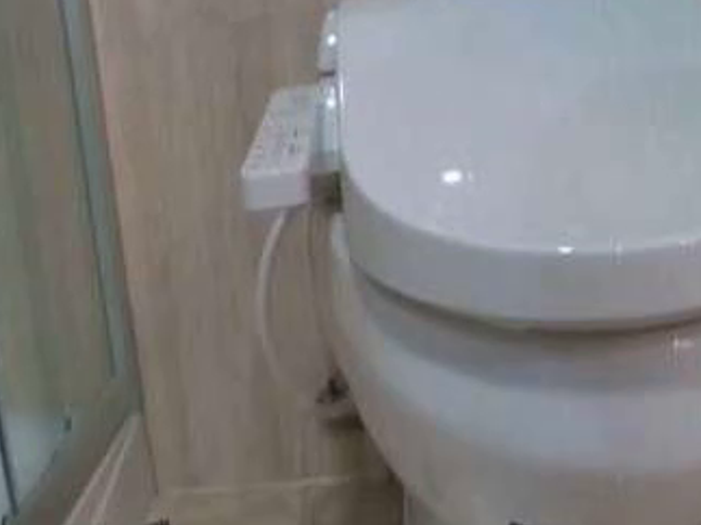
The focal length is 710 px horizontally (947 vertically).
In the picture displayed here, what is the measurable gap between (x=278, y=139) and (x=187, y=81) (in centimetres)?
44.5

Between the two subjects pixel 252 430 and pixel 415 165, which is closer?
pixel 415 165

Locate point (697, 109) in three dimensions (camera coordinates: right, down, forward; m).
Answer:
(0.277, -0.091, 0.587)

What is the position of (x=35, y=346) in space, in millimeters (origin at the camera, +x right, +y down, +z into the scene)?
(-422, 84, 919)

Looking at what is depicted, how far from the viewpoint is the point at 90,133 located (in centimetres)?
111.9

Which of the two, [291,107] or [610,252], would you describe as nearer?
[610,252]

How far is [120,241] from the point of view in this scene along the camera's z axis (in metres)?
1.174

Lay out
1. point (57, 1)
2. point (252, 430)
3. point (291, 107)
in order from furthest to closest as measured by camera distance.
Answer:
point (252, 430) → point (57, 1) → point (291, 107)

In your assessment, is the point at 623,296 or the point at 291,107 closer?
the point at 623,296

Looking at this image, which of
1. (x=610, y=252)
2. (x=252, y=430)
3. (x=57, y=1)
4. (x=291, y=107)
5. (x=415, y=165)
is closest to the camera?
(x=610, y=252)

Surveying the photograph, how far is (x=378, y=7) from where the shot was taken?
830 mm

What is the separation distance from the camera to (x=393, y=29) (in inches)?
30.75

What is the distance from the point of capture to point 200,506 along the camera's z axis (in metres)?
1.224

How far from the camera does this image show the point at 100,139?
3.715ft

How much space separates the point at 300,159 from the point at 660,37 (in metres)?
0.348

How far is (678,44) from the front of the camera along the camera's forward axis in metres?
0.676

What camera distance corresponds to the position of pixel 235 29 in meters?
1.124

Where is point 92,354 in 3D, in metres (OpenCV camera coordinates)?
(-0.407, 0.109, 1.086)

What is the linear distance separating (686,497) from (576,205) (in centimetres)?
17.4

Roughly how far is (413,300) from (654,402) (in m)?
0.175

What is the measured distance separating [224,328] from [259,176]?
0.574 metres

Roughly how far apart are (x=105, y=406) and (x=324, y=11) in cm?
58.5

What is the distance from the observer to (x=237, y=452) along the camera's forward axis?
1.245 meters
